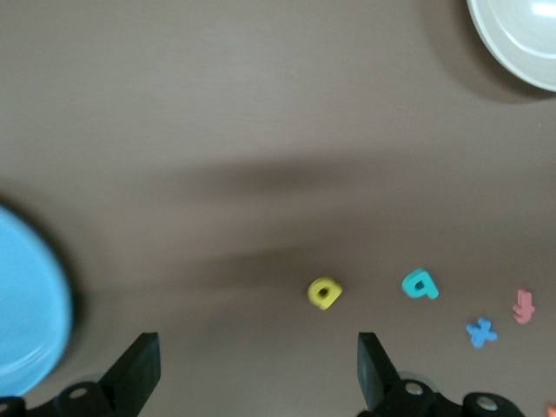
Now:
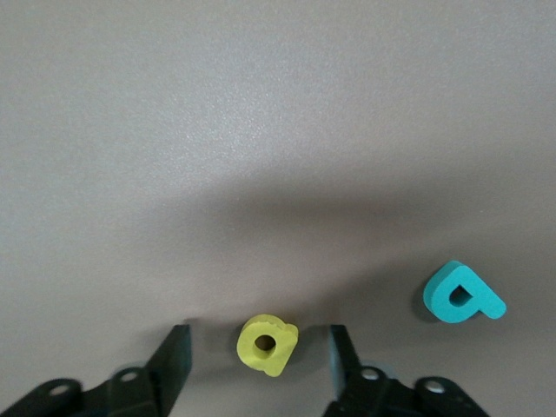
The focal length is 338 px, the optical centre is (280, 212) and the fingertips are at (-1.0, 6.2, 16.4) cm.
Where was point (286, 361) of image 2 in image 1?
[332, 302]
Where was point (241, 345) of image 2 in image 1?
[312, 289]
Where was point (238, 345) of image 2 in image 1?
[309, 291]
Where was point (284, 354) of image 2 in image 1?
[331, 299]
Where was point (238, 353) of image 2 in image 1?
[308, 295]
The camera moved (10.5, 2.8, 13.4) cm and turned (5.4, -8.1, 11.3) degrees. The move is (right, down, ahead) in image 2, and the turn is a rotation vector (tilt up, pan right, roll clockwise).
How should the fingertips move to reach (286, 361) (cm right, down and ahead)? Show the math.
In image 1: (332, 302)
Lens distortion: small
With the camera's turn undone = (332, 302) rotated by (-5.4, 8.1, -11.3) degrees = (406, 323)
Disparity in x = 406 - 286 = 120 px
Pixels from centre = 406 - 280 = 126 px
Depth = (focal length × move right - pixels from centre × move ahead) / disparity = (338 × 10.5 - 126 × 13.4) / 120 = (3549 - 1688.4) / 120 = 1860.6 / 120 = 15.5 cm
Right of the camera = (x - centre x) × depth / focal length = (286 - 280) × 15.5 / 338 = 0.3 cm
Down from the camera = (y - centre y) × depth / focal length = (361 - 212) × 15.5 / 338 = 6.8 cm
From the fingertips = (right, down, depth) - fingertips = (0.3, 6.8, 15.5) - (-1.0, 6.2, 16.4) = (1.3, 0.6, -0.9) cm
If I closed now, would that point be between the fingertips? yes
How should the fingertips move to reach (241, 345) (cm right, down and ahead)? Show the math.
In image 1: (312, 289)
Lens distortion: small
With the camera's turn undone = (312, 289) rotated by (-5.4, 8.1, -11.3) degrees = (381, 313)
Disparity in x = 381 - 241 = 140 px
Pixels from centre = 381 - 280 = 101 px
Depth = (focal length × move right - pixels from centre × move ahead) / disparity = (338 × 10.5 - 101 × 13.4) / 140 = (3549 - 1353.4) / 140 = 2195.6 / 140 = 15.7 cm
Right of the camera = (x - centre x) × depth / focal length = (241 - 280) × 15.7 / 338 = -1.8 cm
Down from the camera = (y - centre y) × depth / focal length = (345 - 212) × 15.7 / 338 = 6.2 cm
From the fingertips = (right, down, depth) - fingertips = (-1.8, 6.2, 15.7) - (-1.0, 6.2, 16.4) = (-0.8, 0.0, -0.7) cm
If I closed now, would that point be between the fingertips? yes
